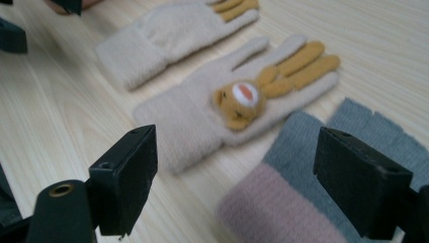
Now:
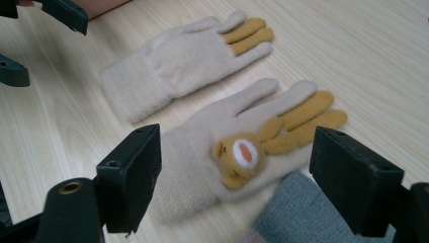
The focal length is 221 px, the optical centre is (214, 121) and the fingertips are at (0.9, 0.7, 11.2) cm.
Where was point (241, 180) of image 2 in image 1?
[244, 122]
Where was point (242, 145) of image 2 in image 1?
[241, 85]
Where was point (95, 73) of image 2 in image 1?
[89, 52]
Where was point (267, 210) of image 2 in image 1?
[274, 146]
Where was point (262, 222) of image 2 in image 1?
[271, 156]
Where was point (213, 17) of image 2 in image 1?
out of view
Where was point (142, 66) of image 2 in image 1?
[135, 37]
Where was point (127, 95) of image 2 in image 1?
[123, 62]
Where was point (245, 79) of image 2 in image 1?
[236, 42]
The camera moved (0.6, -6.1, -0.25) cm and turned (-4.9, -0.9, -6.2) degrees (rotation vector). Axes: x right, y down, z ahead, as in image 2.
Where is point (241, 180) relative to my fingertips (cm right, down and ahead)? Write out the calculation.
Same point in image 1: (244, 122)
Lens distortion: small
With the camera's turn undone = (244, 122) rotated by (4.9, 0.9, 6.2) degrees = (248, 107)
Disparity in y = 107 - 180 = -73 px
Pixels from centre = 107 - 121 = -14 px
Depth = (focal length * move down - pixels from centre * move ahead) / disparity = (221 * (-6.1) - (-14) * (-0.25)) / (-73) = (-1348.1 - 3.5) / (-73) = -1351.6 / (-73) = 18.5 cm
Right of the camera = (x - centre x) * depth / focal length = (241 - 214) * 18.5 / 221 = 2.3 cm
Down from the camera = (y - centre y) * depth / focal length = (180 - 121) * 18.5 / 221 = 4.9 cm
Offset = (right, down, depth) - fingertips = (2.3, 4.9, 18.5) - (0.9, 0.7, 11.2) = (1.4, 4.2, 7.3) cm
If I closed now, would that point be between the fingertips? no
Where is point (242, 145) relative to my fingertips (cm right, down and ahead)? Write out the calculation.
Same point in image 1: (241, 85)
Lens distortion: small
With the camera's turn undone = (241, 85) rotated by (4.9, 0.9, 6.2) degrees = (250, 69)
Disparity in y = 69 - 145 = -76 px
Pixels from centre = 69 - 121 = -52 px
Depth = (focal length * move down - pixels from centre * move ahead) / disparity = (221 * (-6.1) - (-52) * (-0.25)) / (-76) = (-1348.1 - 13) / (-76) = -1361.1 / (-76) = 17.9 cm
Right of the camera = (x - centre x) * depth / focal length = (242 - 214) * 17.9 / 221 = 2.3 cm
Down from the camera = (y - centre y) * depth / focal length = (145 - 121) * 17.9 / 221 = 1.9 cm
Offset = (right, down, depth) - fingertips = (2.3, 1.9, 17.9) - (0.9, 0.7, 11.2) = (1.4, 1.2, 6.7) cm
If I closed now, would that point be between the fingertips? no
